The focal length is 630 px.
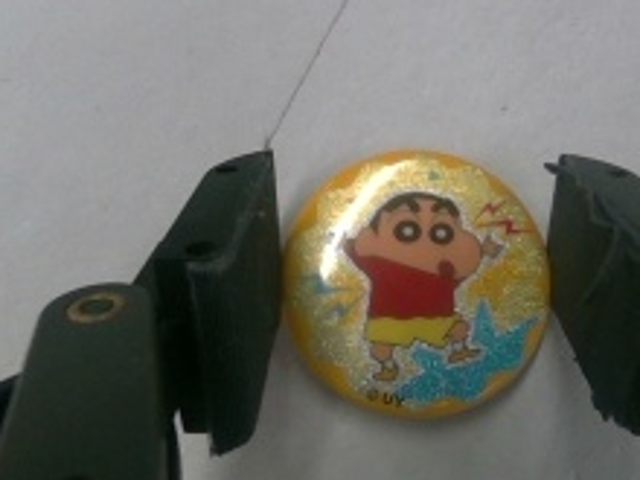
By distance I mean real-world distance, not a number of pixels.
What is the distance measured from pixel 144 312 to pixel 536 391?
5.9cm

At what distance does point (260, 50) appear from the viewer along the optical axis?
0.123m

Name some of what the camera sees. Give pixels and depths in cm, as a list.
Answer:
- round badge (417,283): 9.1 cm

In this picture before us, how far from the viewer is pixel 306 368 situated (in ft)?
0.318

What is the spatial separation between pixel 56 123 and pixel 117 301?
5.9 cm

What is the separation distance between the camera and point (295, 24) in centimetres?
12.4

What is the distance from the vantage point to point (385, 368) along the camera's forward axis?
8.9cm

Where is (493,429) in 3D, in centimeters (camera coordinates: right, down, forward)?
(2.8, 3.1, 10.0)

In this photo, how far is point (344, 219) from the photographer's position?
0.311ft

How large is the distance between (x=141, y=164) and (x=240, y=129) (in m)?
0.019

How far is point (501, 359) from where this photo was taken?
0.293 feet

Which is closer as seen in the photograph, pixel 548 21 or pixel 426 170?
pixel 426 170

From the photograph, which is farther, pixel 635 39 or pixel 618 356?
pixel 635 39

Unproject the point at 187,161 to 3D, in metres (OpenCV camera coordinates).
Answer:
(-0.024, -0.014, 0.118)

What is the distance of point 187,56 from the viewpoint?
0.407 feet

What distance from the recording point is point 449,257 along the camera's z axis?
92mm
